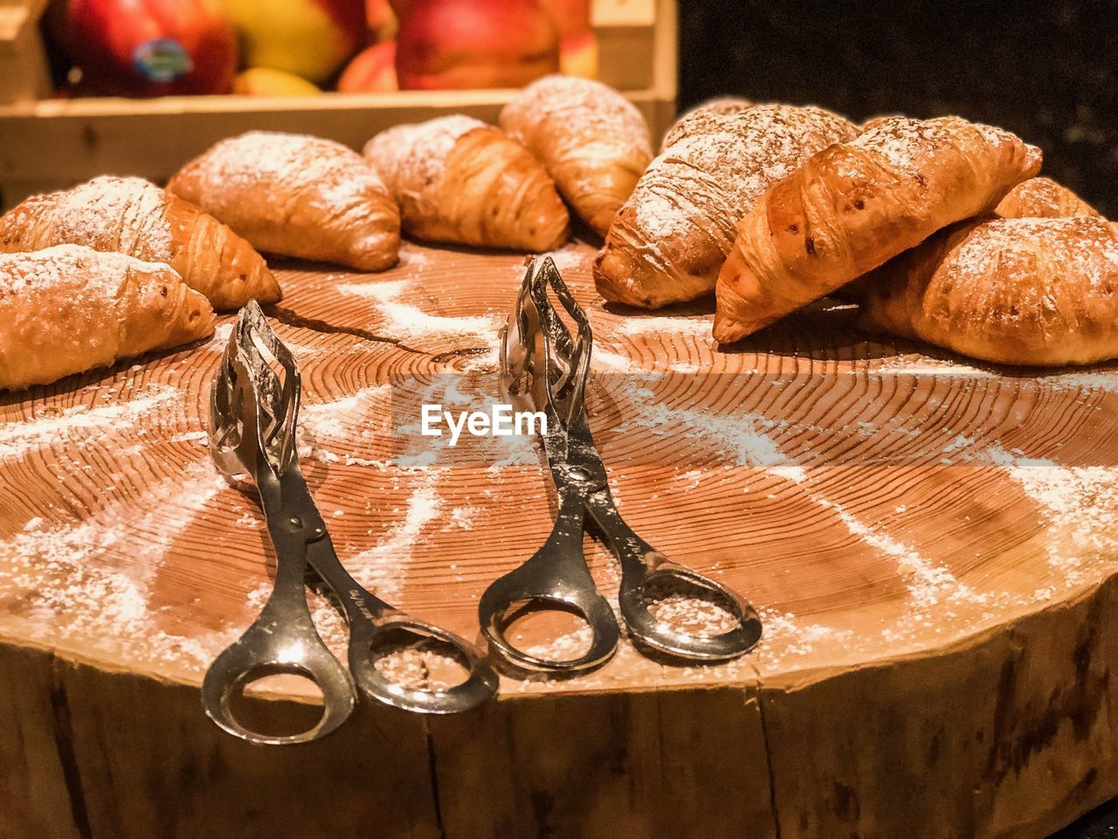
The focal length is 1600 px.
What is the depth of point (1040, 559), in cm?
57.3
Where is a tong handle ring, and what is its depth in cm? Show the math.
Location: (415, 639)
Endpoints: (350, 643), (495, 692)
Size in pixels = √((495 − 350)² + (692 − 643)²) = 153 px
True size ≈ 5.0 cm
Distance from the camera = focal length × true size / size in pixels = 1600 × 5.0 / 153 = 52.3 cm
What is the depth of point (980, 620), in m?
0.544
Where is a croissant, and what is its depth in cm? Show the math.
Location: (862, 211)
Endpoints: (717, 292), (1010, 133)
Size in pixels = √((1010 − 717)² + (292 − 133)²) = 333 px
True size ≈ 14.7 cm
Distance from the camera = focal length × true size / size in pixels = 1600 × 14.7 / 333 = 70.6 cm
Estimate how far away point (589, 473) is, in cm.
60.9
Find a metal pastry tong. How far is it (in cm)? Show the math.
Location: (302, 551)
Endpoints: (242, 312), (352, 708)
Size in pixels = √((352 − 242)² + (708 − 312)²) = 411 px
True size ≈ 14.2 cm
Distance from the camera = focal length × true size / size in pixels = 1600 × 14.2 / 411 = 55.3 cm
